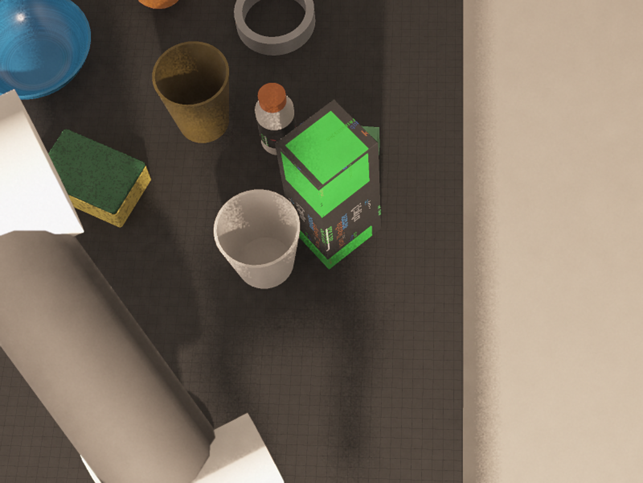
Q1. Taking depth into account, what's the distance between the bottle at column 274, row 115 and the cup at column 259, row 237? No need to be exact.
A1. 13 centimetres

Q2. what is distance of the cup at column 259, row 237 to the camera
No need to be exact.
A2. 133 centimetres

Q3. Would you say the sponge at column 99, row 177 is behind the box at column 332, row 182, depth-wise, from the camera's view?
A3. Yes

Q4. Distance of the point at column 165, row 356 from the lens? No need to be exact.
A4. 129 centimetres

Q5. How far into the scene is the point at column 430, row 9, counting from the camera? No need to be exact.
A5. 145 centimetres

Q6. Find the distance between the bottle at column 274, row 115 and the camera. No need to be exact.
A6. 131 centimetres

